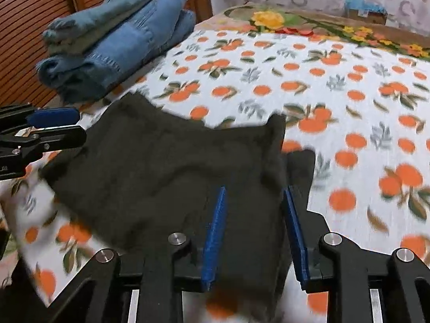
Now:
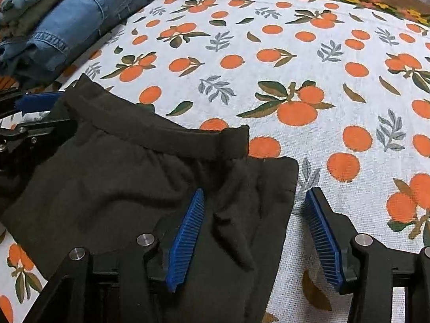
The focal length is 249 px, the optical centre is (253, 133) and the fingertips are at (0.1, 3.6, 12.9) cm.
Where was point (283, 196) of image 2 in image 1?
[305, 173]
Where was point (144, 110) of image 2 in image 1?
[195, 123]
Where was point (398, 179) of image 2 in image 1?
[386, 167]
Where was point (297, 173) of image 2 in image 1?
[314, 163]
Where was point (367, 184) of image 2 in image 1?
[364, 169]
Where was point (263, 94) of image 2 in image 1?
[287, 113]
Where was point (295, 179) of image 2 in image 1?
[312, 164]
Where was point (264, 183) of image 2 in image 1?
[292, 168]
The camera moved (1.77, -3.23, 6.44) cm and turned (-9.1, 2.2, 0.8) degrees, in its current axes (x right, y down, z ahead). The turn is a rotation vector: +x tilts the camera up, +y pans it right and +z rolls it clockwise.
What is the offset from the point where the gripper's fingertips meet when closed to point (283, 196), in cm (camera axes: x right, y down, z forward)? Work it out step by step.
In image 1: (305, 173)
Lens distortion: small
Corrected for the turn = (305, 173) rotated by (9.1, -2.2, -0.8) degrees = (295, 132)
Disparity in y = 132 - 196 = -64 px
Pixels from centre = 132 - 133 = -1 px
Depth = (focal length * move down - pixels from centre * move ahead) / disparity = (249 * (-3.23) - (-1) * 6.44) / (-64) = (-804.27 - (-6.44)) / (-64) = -797.83 / (-64) = 12.5 cm
Right of the camera: about 1.6 cm
Down from the camera: about 3.3 cm
From the fingertips = (right, down, depth) - fingertips = (1.6, 3.3, 12.5) - (0.1, 3.6, 12.9) = (1.5, -0.3, -0.4) cm
Would the fingertips close on that exact spot? yes
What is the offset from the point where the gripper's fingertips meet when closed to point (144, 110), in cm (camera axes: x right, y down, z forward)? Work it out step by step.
In image 1: (195, 123)
Lens distortion: too large to triangulate
Depth: about 18.2 cm
Right of the camera: about -8.6 cm
Down from the camera: about -1.8 cm
From the fingertips = (right, down, depth) - fingertips = (-8.6, -1.8, 18.2) - (0.1, 3.6, 12.9) = (-8.7, -5.4, 5.3) cm
Would the fingertips close on that exact spot? no
